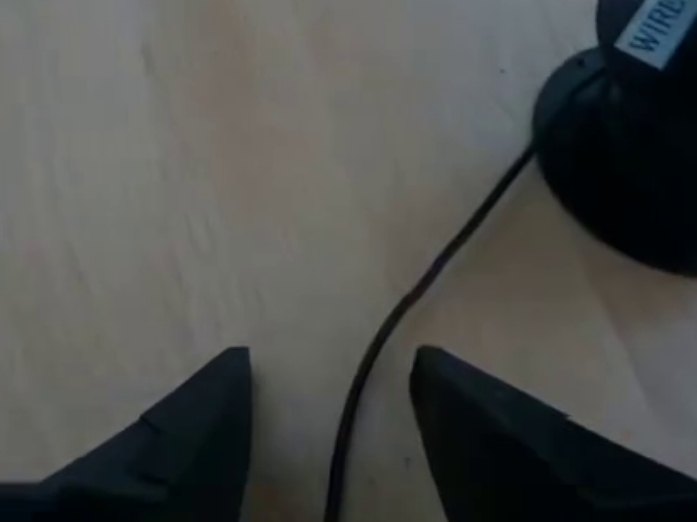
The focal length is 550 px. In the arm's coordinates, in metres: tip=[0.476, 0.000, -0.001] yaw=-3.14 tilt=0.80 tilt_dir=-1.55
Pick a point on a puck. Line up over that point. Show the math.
Puck: pixel (685, 191)
Going straight down, the gripper lands at: (337, 368)
Offset right in the picture: about 0.065 m
Offset up in the picture: about 0.029 m
Picture right, in the arm's axes = (cos(yaw), sin(yaw)) = (cos(-3.14), sin(-3.14)) = (-1.000, -0.002)
Picture up, in the arm's axes = (-sin(yaw), cos(yaw)) = (0.002, -1.000)
Move = offset right * picture right + offset up * picture up = 0.065 * (-1.000, -0.002) + 0.029 * (0.002, -1.000) = (-0.065, -0.029) m
Goal = tip + move = (0.476, 0.000) + (-0.065, -0.029) = (0.411, -0.029) m
Distance to move = sqrt((-0.065)^2 + (-0.029)^2) = 0.071 m
Lined up before the move (within 0.02 m)? 0.071 >= 0.02, so no
